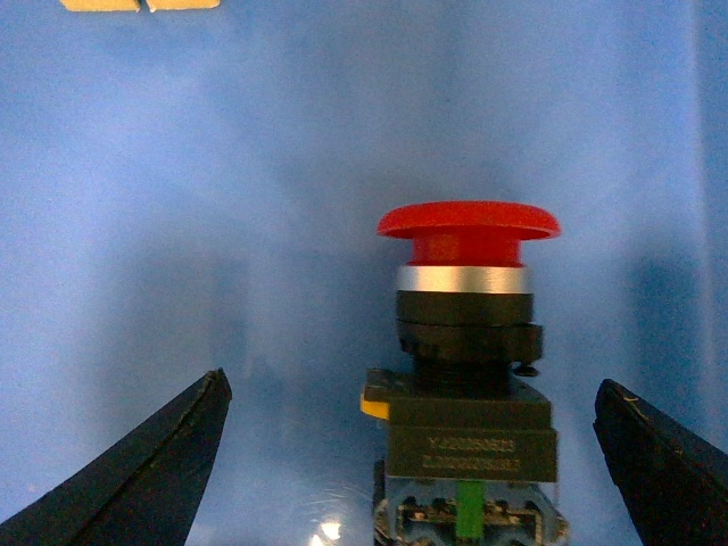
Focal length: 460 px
depth of the surface at (57, 346)
Tell me briefly.
It's roughly 12.1 centimeters from the lens.

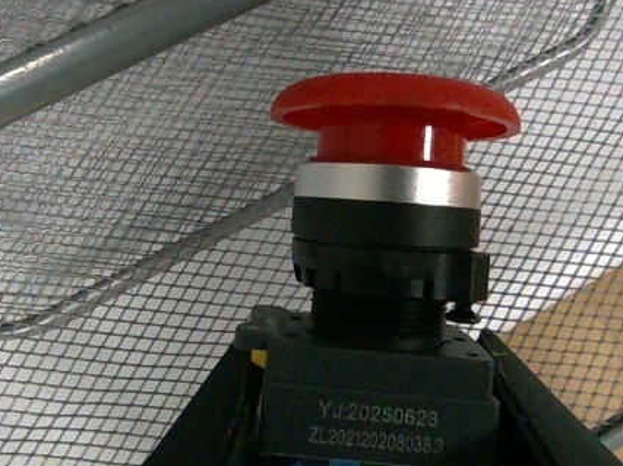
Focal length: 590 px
depth of the surface at (338, 181)
Tell me briefly.
It's roughly 8.2 centimeters from the lens.

